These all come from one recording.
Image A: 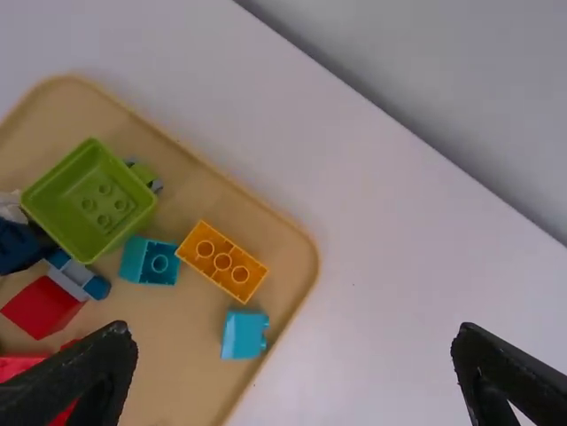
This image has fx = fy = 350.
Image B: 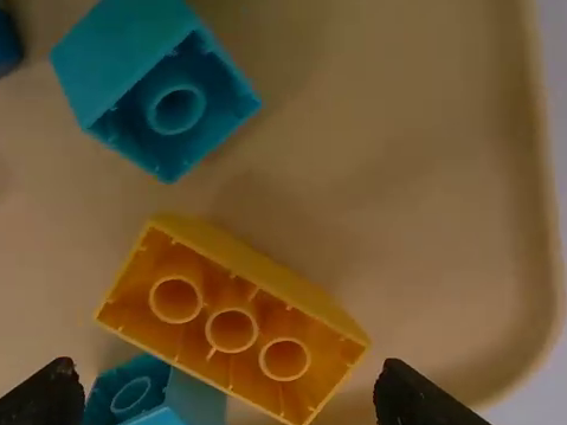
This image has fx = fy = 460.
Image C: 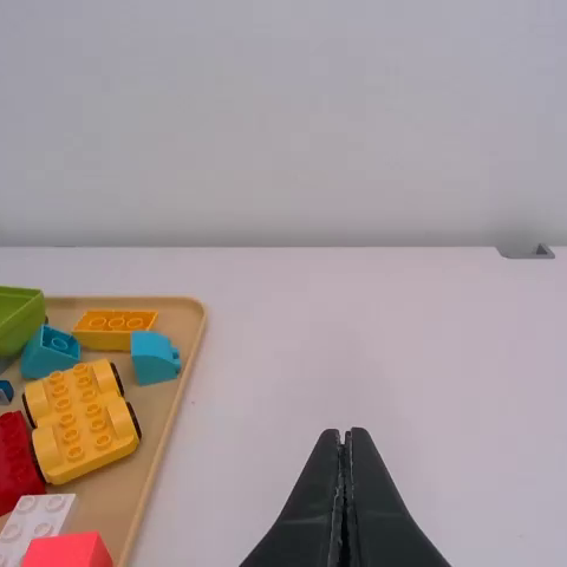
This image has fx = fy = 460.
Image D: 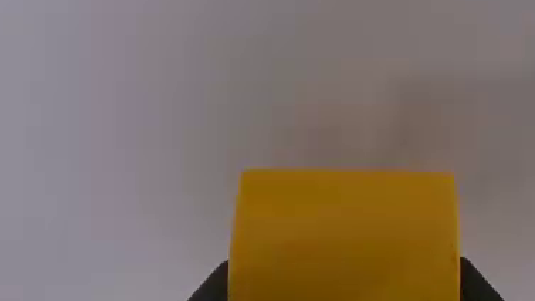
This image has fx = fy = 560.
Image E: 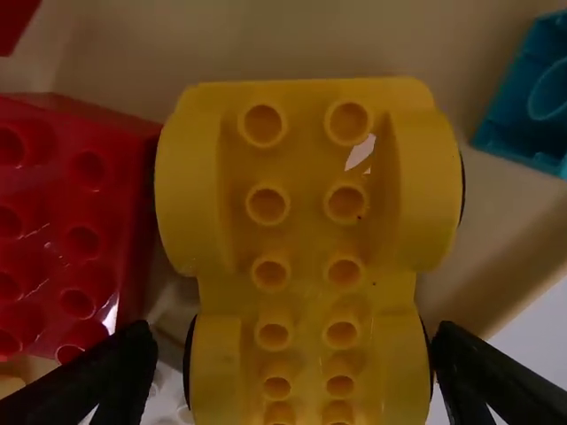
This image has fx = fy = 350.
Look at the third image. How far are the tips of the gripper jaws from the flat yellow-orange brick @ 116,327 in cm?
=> 35.0 centimetres
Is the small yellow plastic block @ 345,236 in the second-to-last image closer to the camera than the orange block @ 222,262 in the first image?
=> yes
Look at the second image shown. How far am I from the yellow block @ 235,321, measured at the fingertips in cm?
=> 2.4 centimetres
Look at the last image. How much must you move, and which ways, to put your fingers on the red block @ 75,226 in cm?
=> left 4.7 centimetres, up 3.8 centimetres and back 0.5 centimetres
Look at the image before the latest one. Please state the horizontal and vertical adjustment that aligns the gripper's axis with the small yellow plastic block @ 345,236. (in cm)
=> left 0.0 centimetres and up 2.1 centimetres
